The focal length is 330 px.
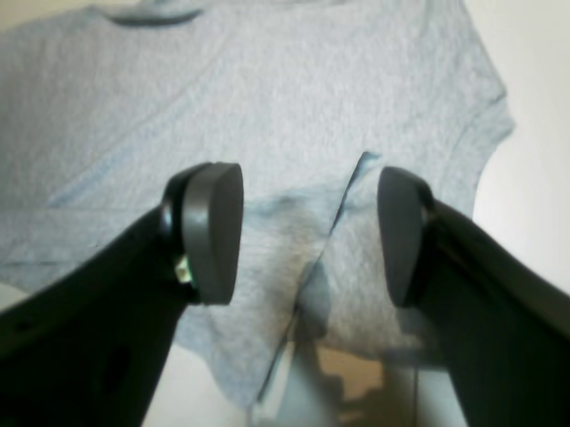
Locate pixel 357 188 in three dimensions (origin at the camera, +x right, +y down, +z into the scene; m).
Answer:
(0.050, -0.017, 0.221)

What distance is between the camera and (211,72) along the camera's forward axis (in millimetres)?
293

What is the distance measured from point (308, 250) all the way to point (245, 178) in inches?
3.04

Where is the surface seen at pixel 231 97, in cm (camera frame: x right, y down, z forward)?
(-4.4, -9.8, 27.9)

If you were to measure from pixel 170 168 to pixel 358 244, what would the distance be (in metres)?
0.180

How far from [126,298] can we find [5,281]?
1.222 feet

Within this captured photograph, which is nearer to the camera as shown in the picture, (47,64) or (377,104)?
(377,104)

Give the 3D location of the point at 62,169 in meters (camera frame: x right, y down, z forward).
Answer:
(-0.231, -0.046, 0.355)

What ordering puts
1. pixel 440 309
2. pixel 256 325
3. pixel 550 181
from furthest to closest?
pixel 256 325
pixel 550 181
pixel 440 309

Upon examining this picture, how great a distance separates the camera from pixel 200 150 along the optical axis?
283 millimetres

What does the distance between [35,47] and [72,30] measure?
6.4 cm

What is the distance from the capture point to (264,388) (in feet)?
0.765

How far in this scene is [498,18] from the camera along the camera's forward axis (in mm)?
199

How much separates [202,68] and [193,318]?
21.7 centimetres

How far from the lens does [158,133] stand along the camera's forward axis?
1.009 ft

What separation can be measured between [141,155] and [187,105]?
2.52 inches

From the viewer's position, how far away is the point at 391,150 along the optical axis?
8.50 inches

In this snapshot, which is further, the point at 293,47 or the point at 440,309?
the point at 293,47

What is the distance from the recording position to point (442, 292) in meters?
0.080

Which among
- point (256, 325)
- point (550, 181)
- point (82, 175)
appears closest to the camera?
point (550, 181)

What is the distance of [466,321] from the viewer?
7.1 cm

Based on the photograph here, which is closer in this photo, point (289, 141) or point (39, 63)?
point (289, 141)

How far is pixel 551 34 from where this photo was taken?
18.5 centimetres
